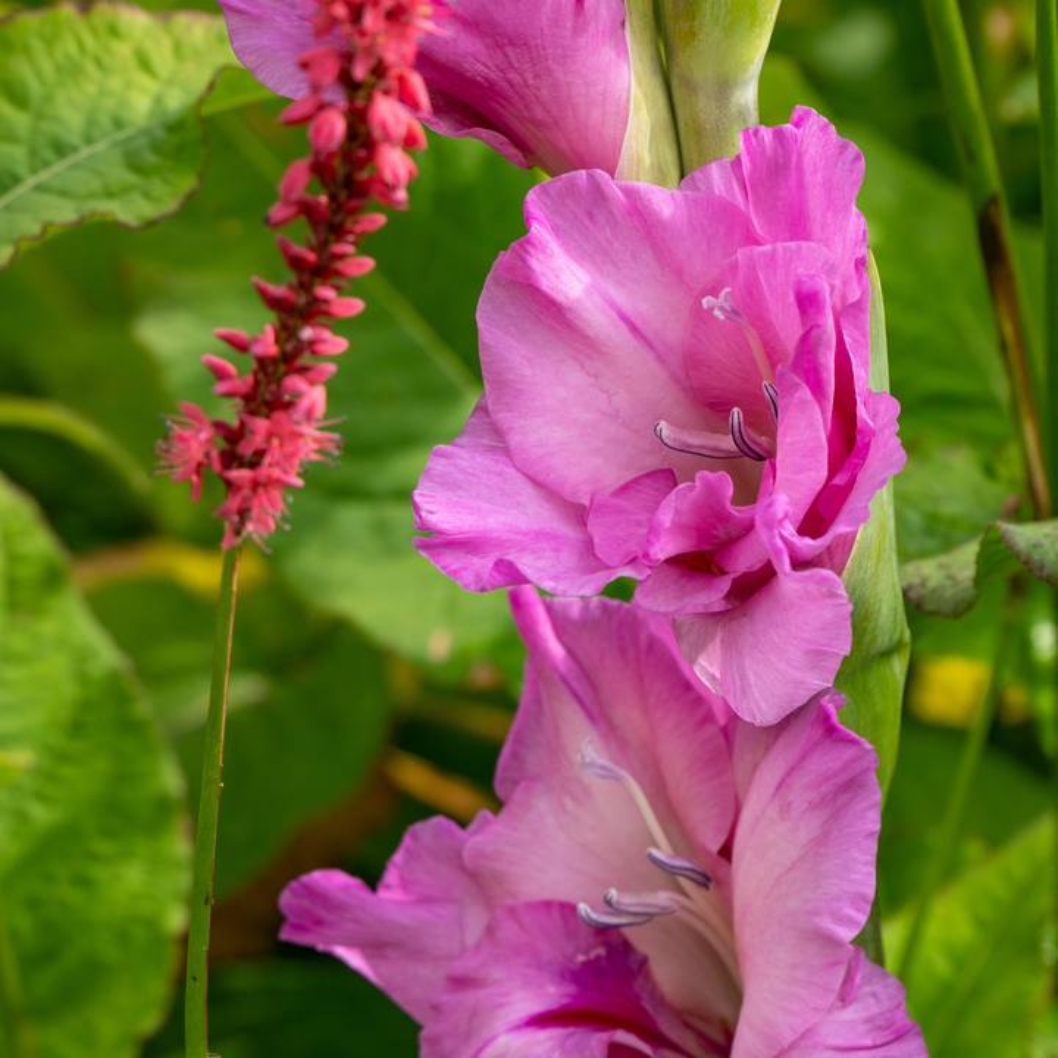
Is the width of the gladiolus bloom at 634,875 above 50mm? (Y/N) Y
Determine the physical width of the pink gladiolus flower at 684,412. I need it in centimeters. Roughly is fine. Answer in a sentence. In reality, the pink gladiolus flower at 684,412 is 8cm wide.
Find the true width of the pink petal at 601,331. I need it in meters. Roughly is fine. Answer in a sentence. The pink petal at 601,331 is roughly 0.04m across.
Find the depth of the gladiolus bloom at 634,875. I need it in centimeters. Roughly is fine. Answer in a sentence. Seen from the camera, the gladiolus bloom at 634,875 lies at a depth of 33cm.
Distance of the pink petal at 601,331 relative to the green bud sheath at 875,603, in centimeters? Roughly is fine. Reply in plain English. Straight-line distance, the green bud sheath at 875,603 to the pink petal at 601,331: 6cm.
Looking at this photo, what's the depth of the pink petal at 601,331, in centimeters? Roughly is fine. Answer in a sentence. From where the picture was taken, the pink petal at 601,331 is about 29cm away.
